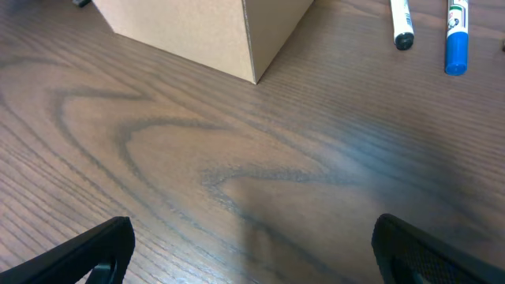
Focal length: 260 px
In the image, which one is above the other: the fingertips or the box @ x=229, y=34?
the box @ x=229, y=34

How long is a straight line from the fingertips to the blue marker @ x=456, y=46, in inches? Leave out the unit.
9.7

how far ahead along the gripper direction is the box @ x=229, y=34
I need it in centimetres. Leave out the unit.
14.2

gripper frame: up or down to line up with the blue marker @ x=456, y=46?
up

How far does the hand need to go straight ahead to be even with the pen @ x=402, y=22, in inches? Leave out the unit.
7.4

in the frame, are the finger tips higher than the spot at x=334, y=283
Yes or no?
yes

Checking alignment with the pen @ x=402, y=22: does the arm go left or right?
right

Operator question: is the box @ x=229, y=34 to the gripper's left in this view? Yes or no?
yes

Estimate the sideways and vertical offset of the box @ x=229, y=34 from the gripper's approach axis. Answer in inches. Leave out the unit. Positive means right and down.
(-0.7, -2.5)

